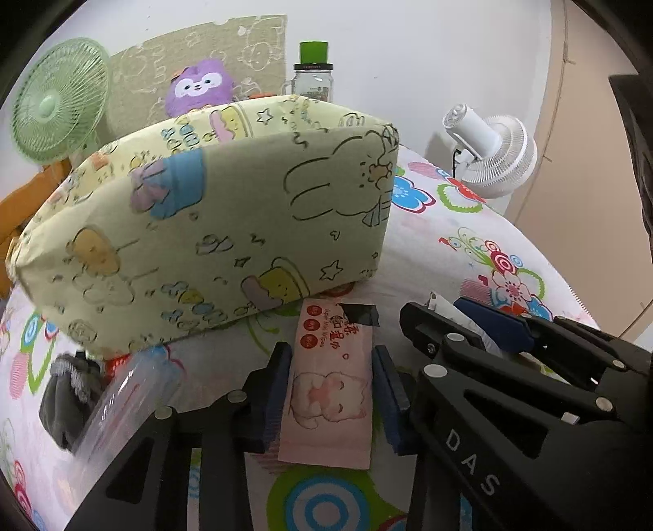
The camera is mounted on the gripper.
(1) Find the distance between the yellow cartoon-print pillow at column 212, row 228 and the camera. [centimetres] Return JSON.
Solution: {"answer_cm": 8.4}
(2) So how far away from us is the flower-printed sheet at column 440, row 228 in this picture, in centimetres? Return JSON.
Solution: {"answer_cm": 20.7}
(3) How far off is the white fan at column 494, row 151 from whoever took this picture, in centimetres? Return JSON.
Solution: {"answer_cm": 49.5}
(4) the depth at the pink wet wipes pack at column 330, row 392, in centimetres? Return JSON.
Solution: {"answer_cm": 10.8}
(5) Let me know the depth of the surface at column 408, row 192. [centimetres] Return JSON.
Solution: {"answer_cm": 25.0}
